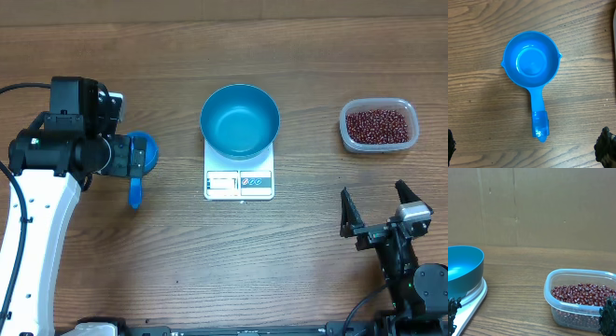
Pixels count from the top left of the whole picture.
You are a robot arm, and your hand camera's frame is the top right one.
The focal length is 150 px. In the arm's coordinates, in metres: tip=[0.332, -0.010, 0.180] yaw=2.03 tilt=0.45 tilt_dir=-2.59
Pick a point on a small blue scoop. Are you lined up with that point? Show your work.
Small blue scoop: at (532, 61)
Where the gripper would land: (531, 105)
Gap right in the image: about 0.000 m
Gap up in the image: about 0.074 m
Image right, in the arm's axes = (cos(yaw), sin(yaw)) = (cos(2.03), sin(2.03)) = (-0.443, 0.896)
Image up, in the arm's axes = (-sin(yaw), cos(yaw)) = (-0.896, -0.443)
Move = gap right * image right + gap up * image up = 0.000 * (-0.443, 0.896) + 0.074 * (-0.896, -0.443) = (-0.066, -0.033) m
New position = tip + move = (0.332, -0.010) + (-0.066, -0.033) = (0.266, -0.043) m
Length of the move = sqrt((-0.066)^2 + (-0.033)^2) = 0.074 m
Lined up (within 0.02 m)? 0.074 >= 0.02, so no
